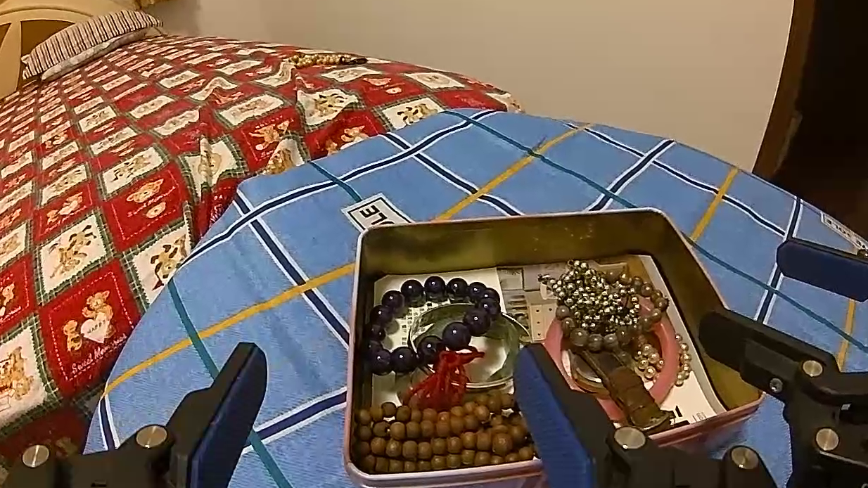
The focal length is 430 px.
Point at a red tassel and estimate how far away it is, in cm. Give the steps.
Location: (444, 391)
Edges: (430, 408), (458, 350)
Size in the image = sqrt((458 - 430)^2 + (408 - 350)^2) = 64 px
Physical size ≈ 3.0 cm
Depth = focal length * physical size / size in the image = 430 * 3.0 / 64 = 20.2 cm
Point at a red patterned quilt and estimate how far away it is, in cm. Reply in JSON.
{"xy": [25, 223], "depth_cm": 37.8}
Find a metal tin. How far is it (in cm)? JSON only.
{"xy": [424, 248], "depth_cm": 26.4}
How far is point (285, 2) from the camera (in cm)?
194.8
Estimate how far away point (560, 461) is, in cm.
7.8
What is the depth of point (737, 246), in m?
0.256
